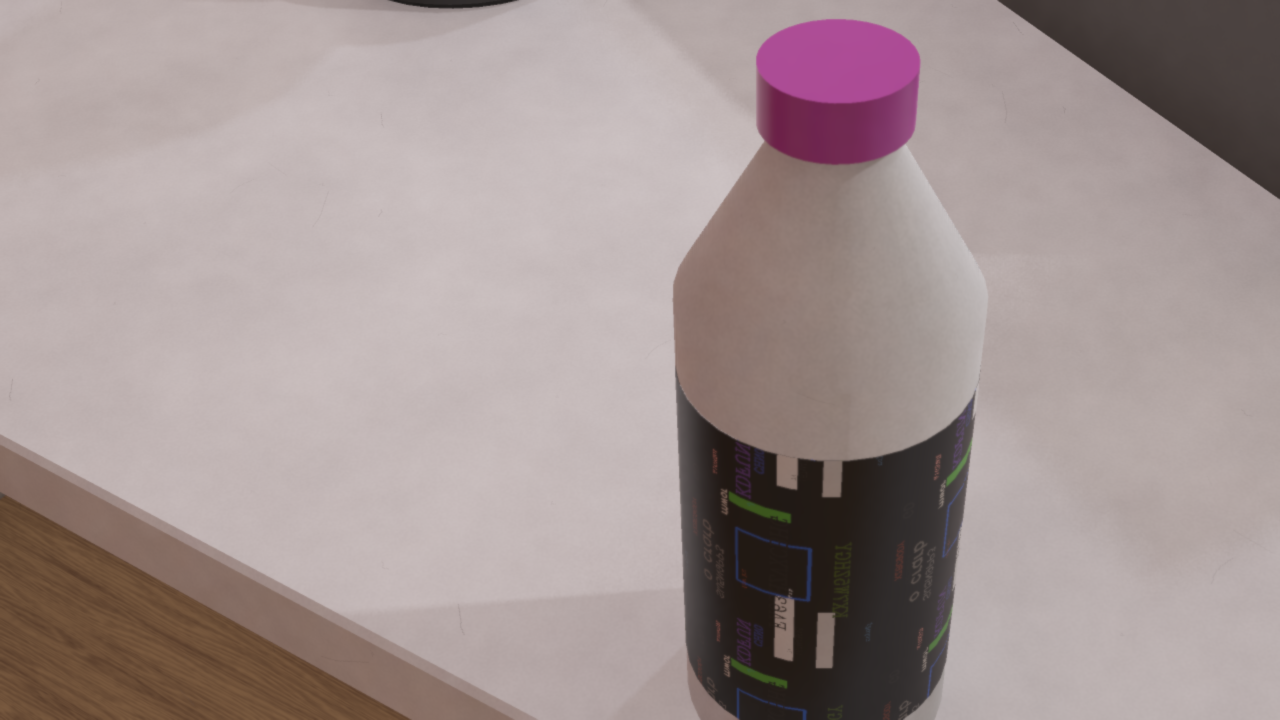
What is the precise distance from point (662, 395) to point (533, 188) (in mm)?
120

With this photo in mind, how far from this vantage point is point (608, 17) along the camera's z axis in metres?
0.679

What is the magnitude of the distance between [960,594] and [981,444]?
5.8 cm

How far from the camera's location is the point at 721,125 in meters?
0.614

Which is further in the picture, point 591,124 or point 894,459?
point 591,124

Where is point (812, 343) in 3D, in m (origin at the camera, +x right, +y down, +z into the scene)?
(0.033, -0.003, 0.315)

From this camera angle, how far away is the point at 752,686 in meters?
0.381

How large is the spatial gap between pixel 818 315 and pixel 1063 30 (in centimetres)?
37.3

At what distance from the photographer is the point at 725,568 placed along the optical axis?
0.362 m

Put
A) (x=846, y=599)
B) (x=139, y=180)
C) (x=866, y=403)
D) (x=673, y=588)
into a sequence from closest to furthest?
(x=866, y=403), (x=846, y=599), (x=673, y=588), (x=139, y=180)

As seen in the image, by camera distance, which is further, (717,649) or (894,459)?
(717,649)

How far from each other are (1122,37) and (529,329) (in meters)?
0.252

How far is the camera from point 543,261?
55.6 centimetres

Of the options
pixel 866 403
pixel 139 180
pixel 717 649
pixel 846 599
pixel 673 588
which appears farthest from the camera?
pixel 139 180

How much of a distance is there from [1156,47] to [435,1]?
285 mm

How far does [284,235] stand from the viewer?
0.574 meters

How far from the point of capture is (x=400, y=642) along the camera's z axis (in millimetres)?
434

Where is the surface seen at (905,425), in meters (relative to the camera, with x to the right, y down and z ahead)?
(0.052, 0.013, 0.325)

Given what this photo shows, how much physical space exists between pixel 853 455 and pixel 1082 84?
13.58 inches

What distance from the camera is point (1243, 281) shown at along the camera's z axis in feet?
1.745

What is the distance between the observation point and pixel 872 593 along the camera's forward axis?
355 millimetres

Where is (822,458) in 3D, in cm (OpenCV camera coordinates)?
(3.6, 1.9, 32.8)
